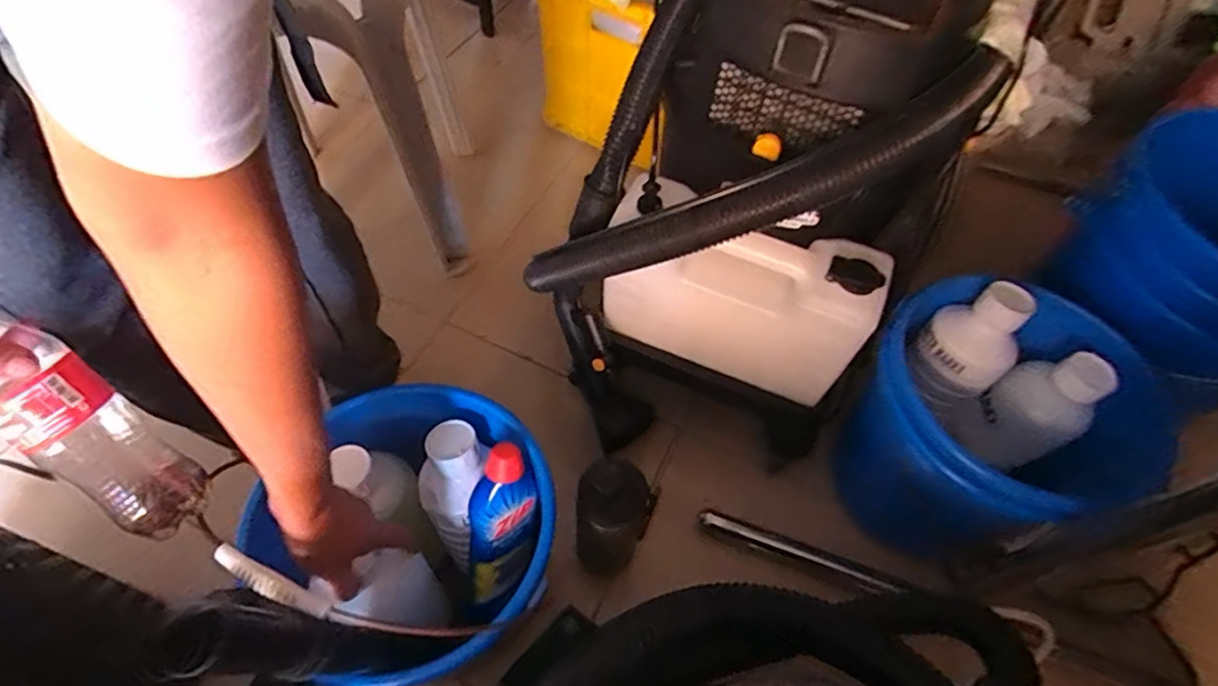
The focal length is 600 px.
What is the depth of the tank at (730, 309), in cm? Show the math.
Edge pixels: (603, 280), (844, 372)
Actual size ≈ 29.3 cm
Apparent size = √((844 - 603)² + (372 - 280)²) = 258 px
Depth = focal length · actual size / apparent size = 600 · 29.3 / 258 = 68.1 cm
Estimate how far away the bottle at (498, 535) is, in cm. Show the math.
Edge pixels: (501, 441), (501, 601)
Actual size ≈ 15.5 cm
Apparent size = 601 - 441 = 160 px
Depth = focal length · actual size / apparent size = 600 · 15.5 / 160 = 58.1 cm
